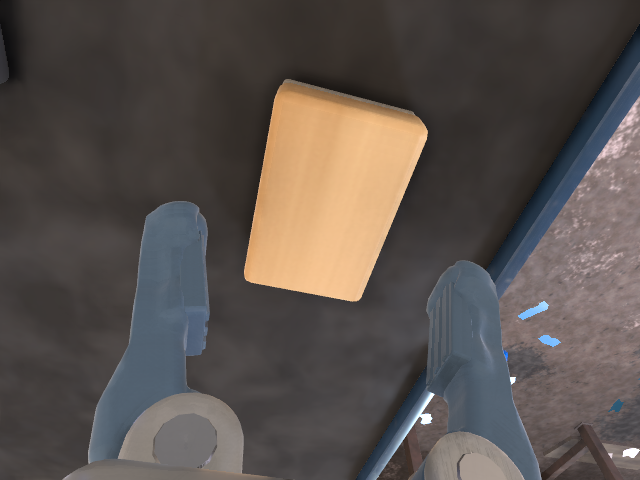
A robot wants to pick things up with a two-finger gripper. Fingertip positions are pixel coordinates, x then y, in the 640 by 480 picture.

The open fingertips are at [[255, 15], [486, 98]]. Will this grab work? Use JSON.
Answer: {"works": false, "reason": "slips"}

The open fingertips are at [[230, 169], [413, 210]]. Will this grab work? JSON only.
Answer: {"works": true}

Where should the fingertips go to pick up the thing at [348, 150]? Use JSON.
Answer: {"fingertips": [[235, 172], [408, 211]]}

